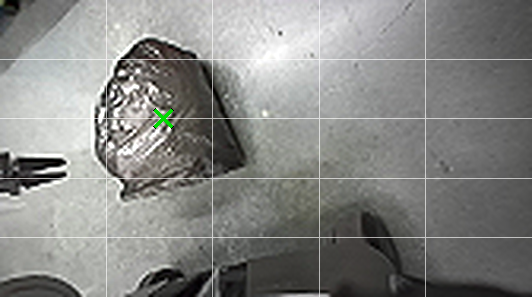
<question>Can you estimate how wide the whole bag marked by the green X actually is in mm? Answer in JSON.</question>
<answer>{"result_mm": 266}</answer>
